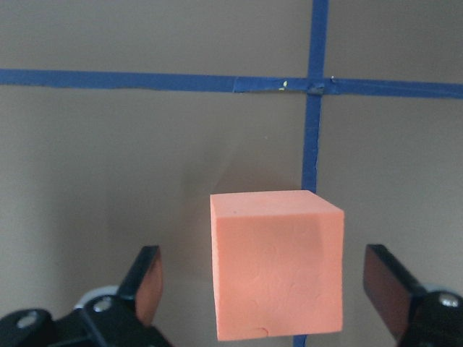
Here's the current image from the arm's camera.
* **the orange block relative to gripper (millimetres):** right by 7; up by 8; back by 1
